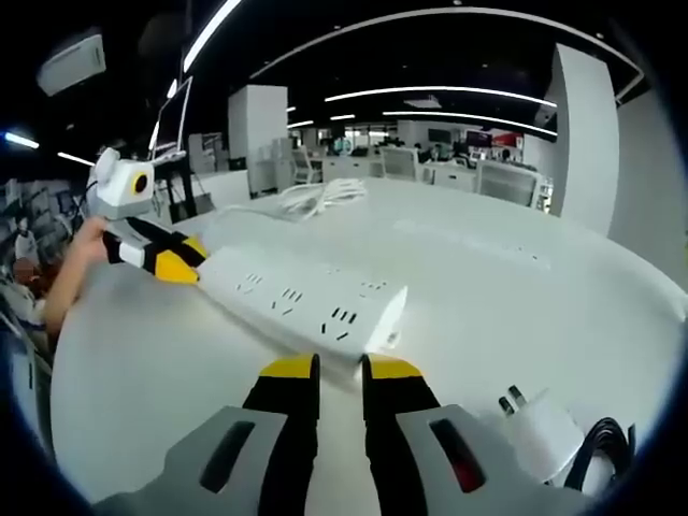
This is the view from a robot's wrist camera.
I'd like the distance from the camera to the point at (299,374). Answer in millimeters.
It's about 85 millimeters away.

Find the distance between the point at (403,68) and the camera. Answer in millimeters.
Its depth is about 3004 millimeters.

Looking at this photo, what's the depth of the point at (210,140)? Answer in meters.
Approximately 4.399 meters.

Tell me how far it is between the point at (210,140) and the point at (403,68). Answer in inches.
About 183.4 inches.

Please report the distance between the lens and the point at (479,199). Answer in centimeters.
About 66.1 centimeters.

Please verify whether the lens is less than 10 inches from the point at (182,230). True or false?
False

